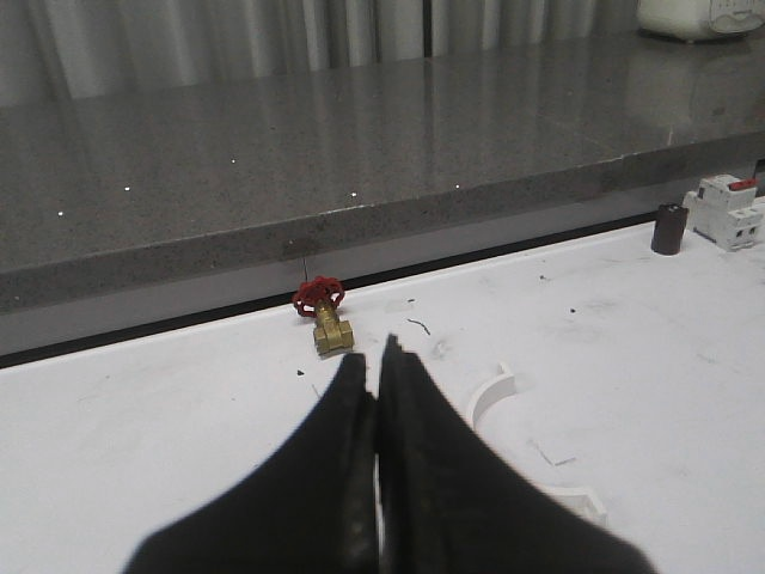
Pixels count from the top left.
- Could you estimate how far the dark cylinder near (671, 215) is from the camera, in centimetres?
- Roughly 64.2 centimetres.
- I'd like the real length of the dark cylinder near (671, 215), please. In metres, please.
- Around 0.058 metres, longest side.
